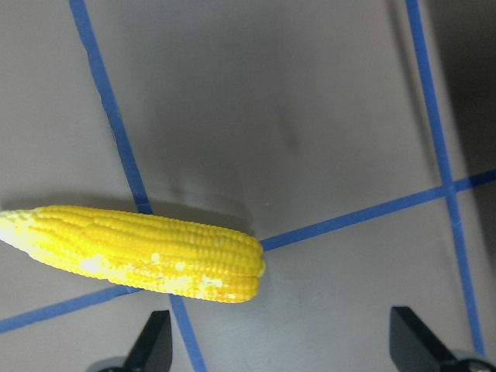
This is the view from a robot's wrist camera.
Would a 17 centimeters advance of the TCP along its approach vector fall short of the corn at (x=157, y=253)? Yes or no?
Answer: no
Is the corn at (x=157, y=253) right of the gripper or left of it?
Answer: left
